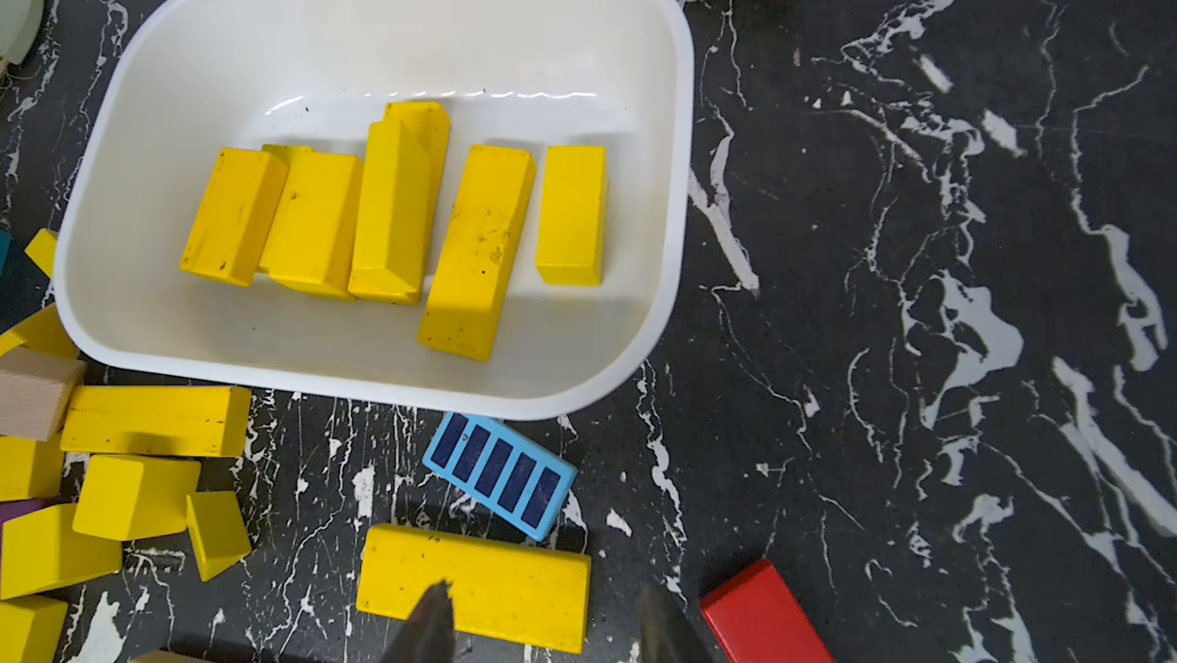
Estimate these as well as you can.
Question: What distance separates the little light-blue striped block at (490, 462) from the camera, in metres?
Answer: 0.206 m

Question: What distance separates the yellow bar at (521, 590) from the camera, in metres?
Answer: 0.192 m

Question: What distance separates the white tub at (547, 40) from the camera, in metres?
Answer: 0.225 m

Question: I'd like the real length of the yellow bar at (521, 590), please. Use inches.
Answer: 3.5 in

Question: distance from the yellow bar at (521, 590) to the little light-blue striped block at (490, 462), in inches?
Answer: 1.8 in

